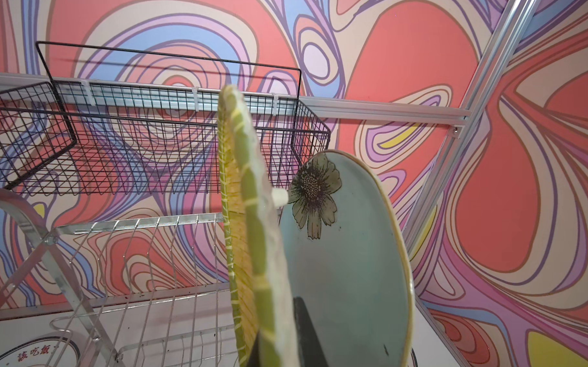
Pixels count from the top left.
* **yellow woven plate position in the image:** <256, 228>
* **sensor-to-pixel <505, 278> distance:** 47.4cm
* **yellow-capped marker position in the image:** not in view
